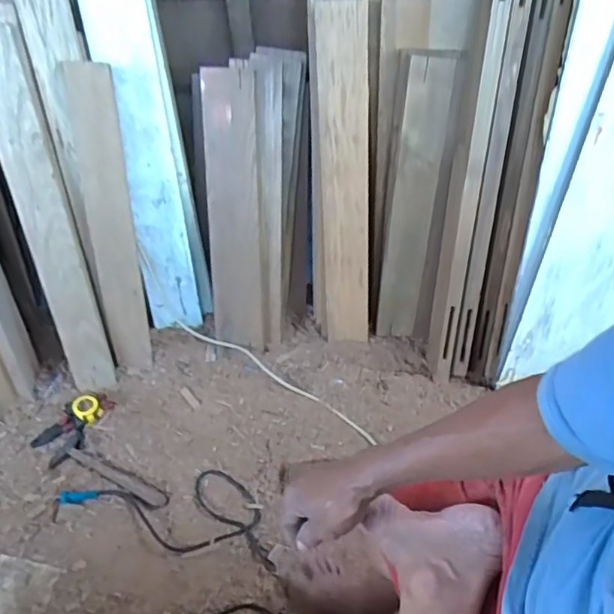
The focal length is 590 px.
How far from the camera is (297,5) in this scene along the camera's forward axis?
140.6 cm

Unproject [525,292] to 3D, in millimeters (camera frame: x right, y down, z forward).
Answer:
(498, -32, 1314)

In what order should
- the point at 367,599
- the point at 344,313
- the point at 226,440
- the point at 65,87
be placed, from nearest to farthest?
the point at 367,599 → the point at 65,87 → the point at 226,440 → the point at 344,313

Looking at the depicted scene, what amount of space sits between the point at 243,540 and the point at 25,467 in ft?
1.70

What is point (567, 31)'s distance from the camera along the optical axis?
1138 millimetres

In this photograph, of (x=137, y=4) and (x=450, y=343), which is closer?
(x=137, y=4)

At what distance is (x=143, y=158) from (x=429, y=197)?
65.2 centimetres

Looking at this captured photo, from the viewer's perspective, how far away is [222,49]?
145.2 centimetres

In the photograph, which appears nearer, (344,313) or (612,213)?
(612,213)

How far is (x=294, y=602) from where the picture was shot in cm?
114.7

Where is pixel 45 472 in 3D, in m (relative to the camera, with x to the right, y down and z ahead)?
(-0.575, 0.367, 1.326)

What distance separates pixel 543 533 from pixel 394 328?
104.8 centimetres

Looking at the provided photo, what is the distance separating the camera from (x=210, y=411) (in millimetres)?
1419

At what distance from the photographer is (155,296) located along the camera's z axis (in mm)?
1513

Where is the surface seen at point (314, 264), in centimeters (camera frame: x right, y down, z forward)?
(2.2, -11.2, 158.0)

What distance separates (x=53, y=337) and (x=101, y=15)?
0.74m

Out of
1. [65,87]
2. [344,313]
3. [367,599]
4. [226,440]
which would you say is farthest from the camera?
[344,313]

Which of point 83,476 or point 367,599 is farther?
point 83,476

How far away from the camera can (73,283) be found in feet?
4.50

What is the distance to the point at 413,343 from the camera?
1.55m

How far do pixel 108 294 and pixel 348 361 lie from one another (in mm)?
595

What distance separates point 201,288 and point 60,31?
0.62 m

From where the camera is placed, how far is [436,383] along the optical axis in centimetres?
139.4
